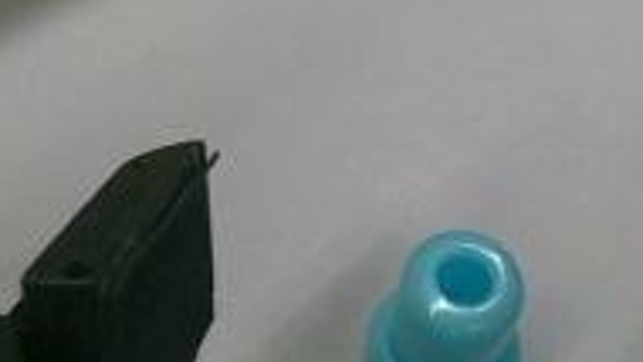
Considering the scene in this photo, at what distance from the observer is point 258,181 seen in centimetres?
15.8

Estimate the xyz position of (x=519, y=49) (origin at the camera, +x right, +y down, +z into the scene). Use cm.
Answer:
(4.9, -3.3, 17.9)

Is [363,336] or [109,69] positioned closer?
[363,336]

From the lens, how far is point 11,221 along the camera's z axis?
0.500ft

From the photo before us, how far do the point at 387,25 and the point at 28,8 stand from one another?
0.091 m

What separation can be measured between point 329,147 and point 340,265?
29mm

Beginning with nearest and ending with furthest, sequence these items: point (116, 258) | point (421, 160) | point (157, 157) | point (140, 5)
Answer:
point (116, 258)
point (157, 157)
point (421, 160)
point (140, 5)

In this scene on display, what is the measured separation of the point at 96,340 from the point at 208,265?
0.092 ft

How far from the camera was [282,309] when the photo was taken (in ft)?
0.464

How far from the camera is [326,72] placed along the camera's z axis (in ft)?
0.574

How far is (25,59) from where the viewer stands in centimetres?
17.8

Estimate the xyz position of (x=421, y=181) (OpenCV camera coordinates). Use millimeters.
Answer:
(22, 0, 158)

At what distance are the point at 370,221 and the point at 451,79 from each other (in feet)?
0.147

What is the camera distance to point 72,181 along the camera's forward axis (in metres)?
0.158

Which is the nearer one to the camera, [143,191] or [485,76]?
[143,191]

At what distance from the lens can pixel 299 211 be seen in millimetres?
153

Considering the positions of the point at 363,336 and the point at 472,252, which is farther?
the point at 363,336

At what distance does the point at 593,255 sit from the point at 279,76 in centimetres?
8.1

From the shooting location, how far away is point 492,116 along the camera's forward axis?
0.167 m

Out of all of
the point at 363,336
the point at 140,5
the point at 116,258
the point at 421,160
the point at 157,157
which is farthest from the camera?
the point at 140,5

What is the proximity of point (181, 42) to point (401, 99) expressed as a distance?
5.6 cm

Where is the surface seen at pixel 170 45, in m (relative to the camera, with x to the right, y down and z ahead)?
(-0.037, -0.033, 0.180)

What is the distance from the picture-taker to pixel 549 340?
5.40 inches
